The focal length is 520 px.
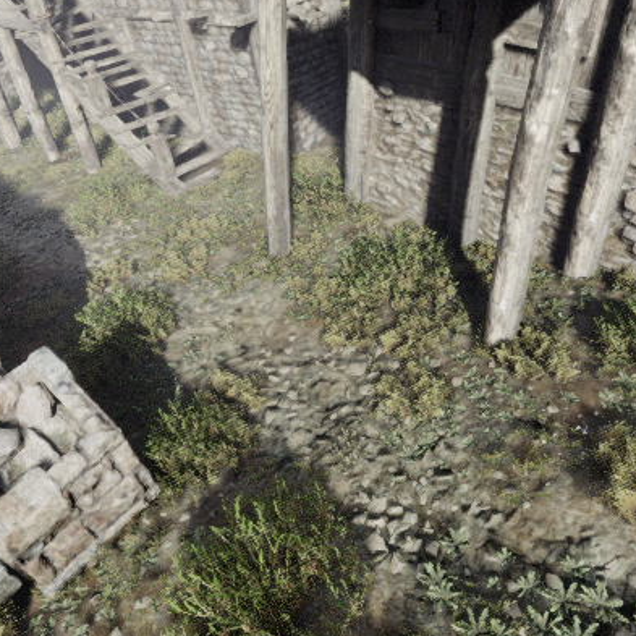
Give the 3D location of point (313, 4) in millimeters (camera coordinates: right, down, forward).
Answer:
(-101, -7530, 11869)

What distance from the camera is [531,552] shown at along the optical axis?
4585 millimetres

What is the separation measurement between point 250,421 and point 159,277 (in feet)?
14.3

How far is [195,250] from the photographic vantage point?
1032 centimetres

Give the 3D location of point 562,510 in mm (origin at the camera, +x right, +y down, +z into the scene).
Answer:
(2265, 1760, 4743)

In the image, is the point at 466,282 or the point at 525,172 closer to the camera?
the point at 525,172

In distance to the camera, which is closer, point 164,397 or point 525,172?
point 525,172

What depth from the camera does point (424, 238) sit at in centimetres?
873

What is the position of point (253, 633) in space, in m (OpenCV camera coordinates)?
(-0.49, 2.51, 4.45)

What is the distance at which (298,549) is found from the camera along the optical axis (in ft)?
15.8

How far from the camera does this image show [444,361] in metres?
6.86

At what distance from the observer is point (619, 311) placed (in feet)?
21.5

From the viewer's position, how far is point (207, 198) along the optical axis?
12421mm

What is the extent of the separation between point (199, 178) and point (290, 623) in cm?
1097

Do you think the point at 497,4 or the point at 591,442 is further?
the point at 497,4

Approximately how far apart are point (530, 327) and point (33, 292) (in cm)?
954

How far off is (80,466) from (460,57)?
738cm

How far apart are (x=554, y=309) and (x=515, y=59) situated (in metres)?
3.64

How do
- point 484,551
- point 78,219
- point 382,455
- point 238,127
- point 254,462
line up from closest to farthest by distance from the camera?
1. point 484,551
2. point 382,455
3. point 254,462
4. point 78,219
5. point 238,127

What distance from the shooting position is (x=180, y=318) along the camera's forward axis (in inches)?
365

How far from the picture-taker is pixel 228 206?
39.0 ft

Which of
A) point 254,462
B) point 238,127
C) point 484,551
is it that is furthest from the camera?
point 238,127

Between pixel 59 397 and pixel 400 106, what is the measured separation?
6.96 metres
